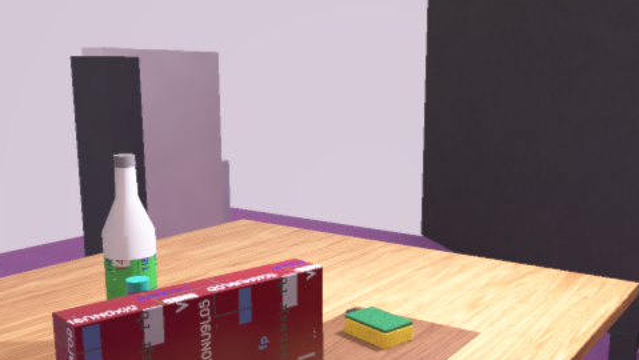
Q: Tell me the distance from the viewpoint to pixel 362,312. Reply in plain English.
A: I'd say 1150 mm.
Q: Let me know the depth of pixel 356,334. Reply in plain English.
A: Its depth is about 1123 mm.
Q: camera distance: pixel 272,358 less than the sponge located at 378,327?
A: Yes
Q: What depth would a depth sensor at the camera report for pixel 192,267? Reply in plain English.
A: Looks like 1559 mm.
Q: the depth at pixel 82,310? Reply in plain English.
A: About 721 mm.
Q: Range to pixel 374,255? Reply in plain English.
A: Pixel 374,255 sits about 1652 mm away.
